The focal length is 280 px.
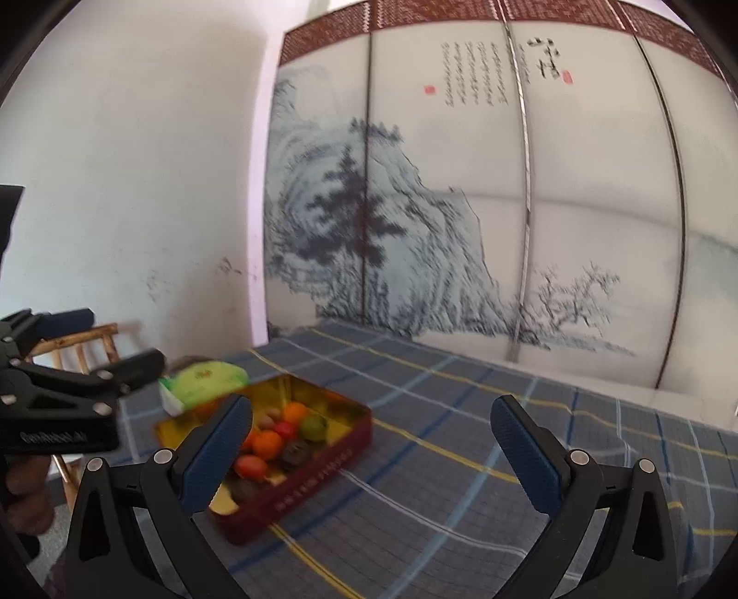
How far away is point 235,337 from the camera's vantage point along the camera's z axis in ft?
3.828

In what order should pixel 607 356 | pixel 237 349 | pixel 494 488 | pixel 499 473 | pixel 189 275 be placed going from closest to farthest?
pixel 494 488 < pixel 499 473 < pixel 607 356 < pixel 189 275 < pixel 237 349

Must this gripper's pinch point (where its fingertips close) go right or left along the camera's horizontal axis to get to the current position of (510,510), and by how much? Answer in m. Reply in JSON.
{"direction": "right", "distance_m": 0.149}

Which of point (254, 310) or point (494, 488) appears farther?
point (254, 310)

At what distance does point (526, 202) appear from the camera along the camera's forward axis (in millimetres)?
647

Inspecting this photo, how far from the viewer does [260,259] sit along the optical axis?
114.1cm

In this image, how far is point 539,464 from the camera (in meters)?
0.066

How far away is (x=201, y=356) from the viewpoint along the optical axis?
1020mm

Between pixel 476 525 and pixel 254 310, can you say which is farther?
pixel 254 310

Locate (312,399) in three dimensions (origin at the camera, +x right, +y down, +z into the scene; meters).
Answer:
(-0.086, 0.133, 0.411)

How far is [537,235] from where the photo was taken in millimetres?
650

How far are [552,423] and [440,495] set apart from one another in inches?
9.63

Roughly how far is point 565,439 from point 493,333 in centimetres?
46.3

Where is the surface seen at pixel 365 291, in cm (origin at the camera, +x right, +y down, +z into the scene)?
(-1.6, -6.6, 93.3)

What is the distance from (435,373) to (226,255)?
0.961m

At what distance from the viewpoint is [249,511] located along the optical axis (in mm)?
180

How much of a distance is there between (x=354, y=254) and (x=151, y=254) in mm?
748

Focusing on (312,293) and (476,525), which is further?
(312,293)

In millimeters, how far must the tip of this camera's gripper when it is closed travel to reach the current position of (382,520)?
196

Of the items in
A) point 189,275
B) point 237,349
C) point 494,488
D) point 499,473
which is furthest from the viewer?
point 237,349

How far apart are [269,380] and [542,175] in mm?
808

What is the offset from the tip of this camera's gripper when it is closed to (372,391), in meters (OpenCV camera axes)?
(0.003, 0.104, 0.361)

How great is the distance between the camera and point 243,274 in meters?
1.155

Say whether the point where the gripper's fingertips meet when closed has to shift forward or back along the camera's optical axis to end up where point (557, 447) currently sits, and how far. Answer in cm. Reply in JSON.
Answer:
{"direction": "back", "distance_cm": 6.2}

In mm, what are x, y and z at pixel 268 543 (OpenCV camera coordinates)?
(-93, 212, 183)

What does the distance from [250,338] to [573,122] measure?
4.894ft

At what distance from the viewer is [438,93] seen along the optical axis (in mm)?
668
